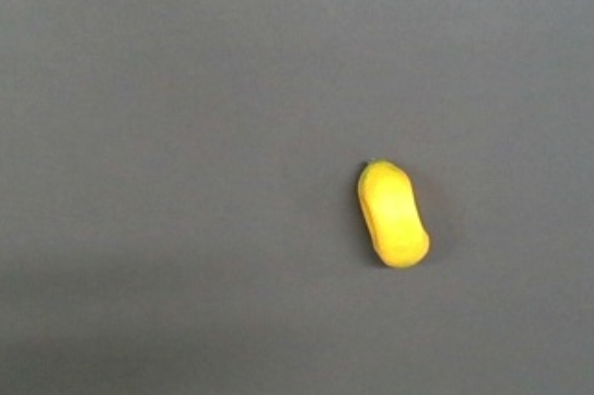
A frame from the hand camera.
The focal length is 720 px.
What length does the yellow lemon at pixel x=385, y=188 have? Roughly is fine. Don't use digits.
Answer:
three inches
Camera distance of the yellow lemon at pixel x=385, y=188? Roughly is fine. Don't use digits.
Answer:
twenty-one inches
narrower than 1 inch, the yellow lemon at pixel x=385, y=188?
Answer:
no
